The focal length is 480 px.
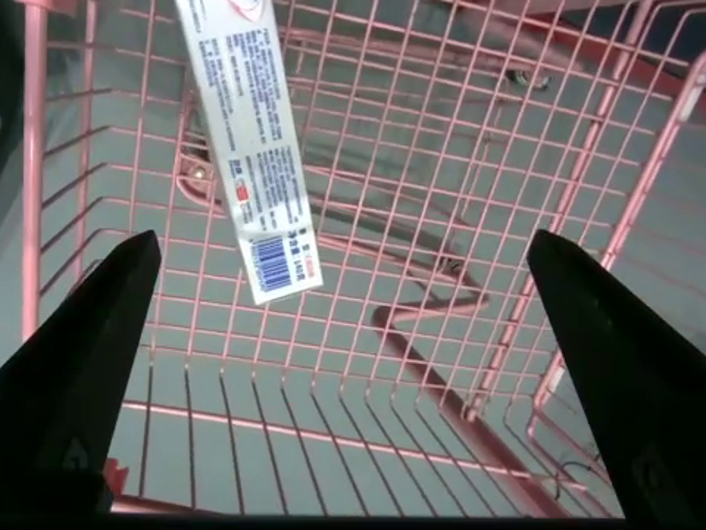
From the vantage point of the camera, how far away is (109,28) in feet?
2.382

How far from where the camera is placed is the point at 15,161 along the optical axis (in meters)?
0.799

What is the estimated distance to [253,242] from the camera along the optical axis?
262 millimetres

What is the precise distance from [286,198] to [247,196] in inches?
0.82

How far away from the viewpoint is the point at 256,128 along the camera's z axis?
9.39 inches

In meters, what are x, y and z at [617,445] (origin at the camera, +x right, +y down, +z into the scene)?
(0.050, 0.035, 0.098)

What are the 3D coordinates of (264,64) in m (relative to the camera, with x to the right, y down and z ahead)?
(-0.043, -0.096, 0.228)

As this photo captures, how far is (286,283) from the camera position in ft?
0.918

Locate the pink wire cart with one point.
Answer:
[659, 140]

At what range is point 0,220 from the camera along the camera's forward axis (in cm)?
83.8

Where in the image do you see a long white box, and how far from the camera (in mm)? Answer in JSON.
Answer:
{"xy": [247, 147], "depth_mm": 240}

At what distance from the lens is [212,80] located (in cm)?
22.2

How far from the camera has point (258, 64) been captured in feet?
0.744
